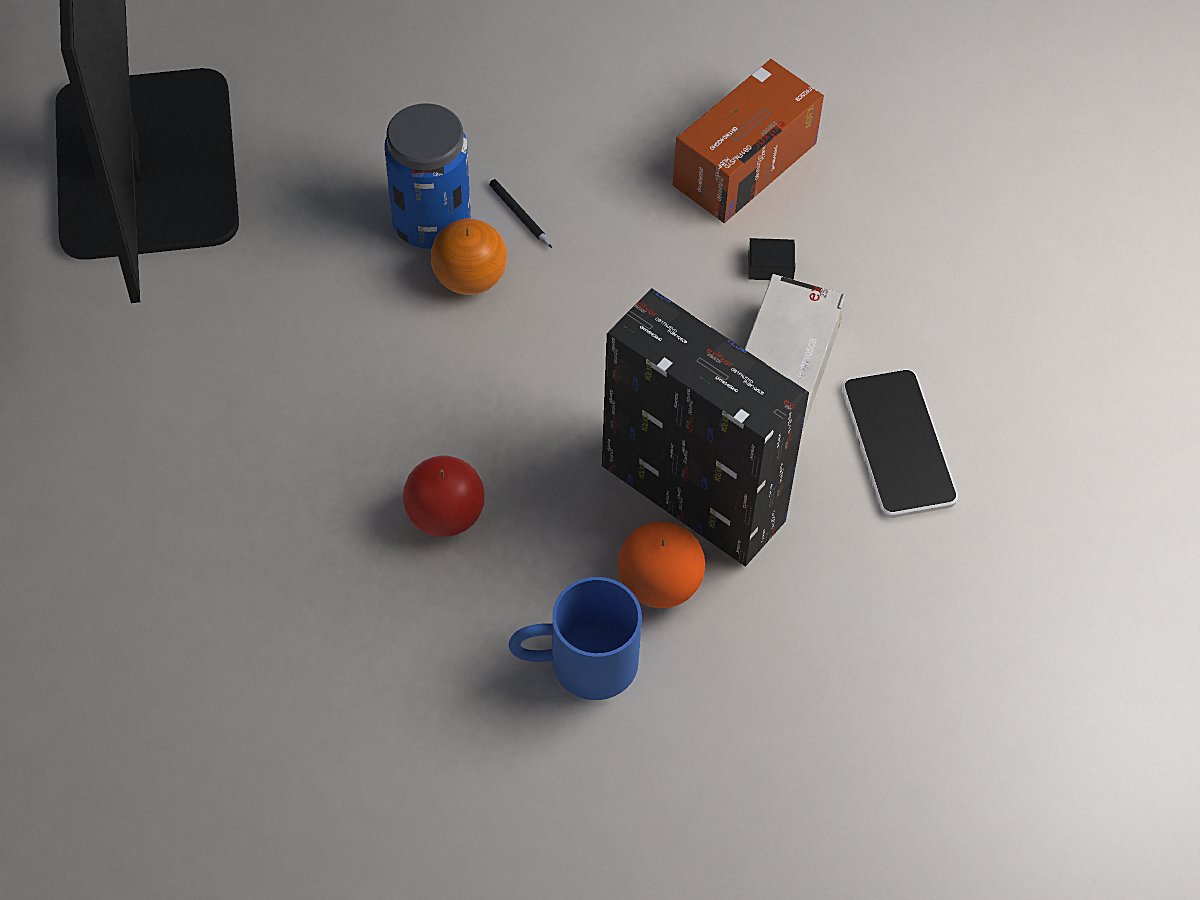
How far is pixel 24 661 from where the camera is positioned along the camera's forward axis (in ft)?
6.154

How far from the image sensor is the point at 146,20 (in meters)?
2.259

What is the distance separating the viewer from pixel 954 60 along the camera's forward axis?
225.1cm

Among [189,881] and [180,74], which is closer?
[189,881]

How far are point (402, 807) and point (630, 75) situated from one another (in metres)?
0.815

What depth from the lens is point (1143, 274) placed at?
6.932ft

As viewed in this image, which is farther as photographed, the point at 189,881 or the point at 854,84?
the point at 854,84

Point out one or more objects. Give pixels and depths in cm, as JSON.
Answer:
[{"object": "pen", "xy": [519, 211], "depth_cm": 212.8}]

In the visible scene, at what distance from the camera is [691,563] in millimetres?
1870

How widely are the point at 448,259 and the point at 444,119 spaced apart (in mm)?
128

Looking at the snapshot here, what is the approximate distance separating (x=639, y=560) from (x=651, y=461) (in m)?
0.098

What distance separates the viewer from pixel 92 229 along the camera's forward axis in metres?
2.105

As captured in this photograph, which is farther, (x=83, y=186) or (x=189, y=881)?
(x=83, y=186)

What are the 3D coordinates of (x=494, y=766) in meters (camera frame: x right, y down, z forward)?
(-0.087, 0.262, 1.833)

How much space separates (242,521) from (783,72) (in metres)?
0.680

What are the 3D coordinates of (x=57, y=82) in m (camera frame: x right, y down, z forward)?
(-0.543, -0.368, 2.213)

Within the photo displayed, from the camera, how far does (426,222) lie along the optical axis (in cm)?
207.1

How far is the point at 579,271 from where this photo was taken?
210.2cm
